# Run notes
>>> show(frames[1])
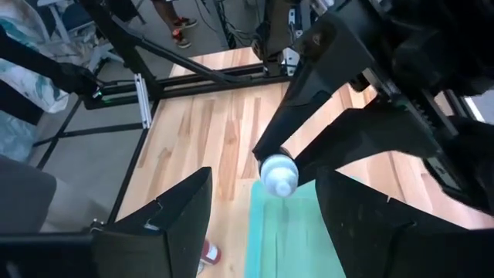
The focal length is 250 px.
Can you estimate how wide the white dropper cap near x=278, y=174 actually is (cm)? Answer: 1.7 cm
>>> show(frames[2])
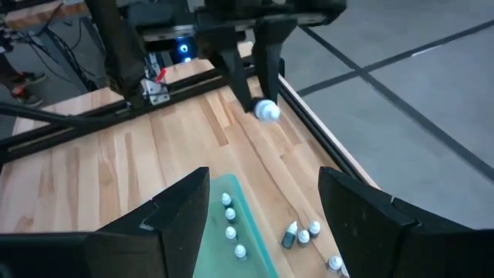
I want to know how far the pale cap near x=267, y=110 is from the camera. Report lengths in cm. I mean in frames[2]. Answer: 19.5 cm
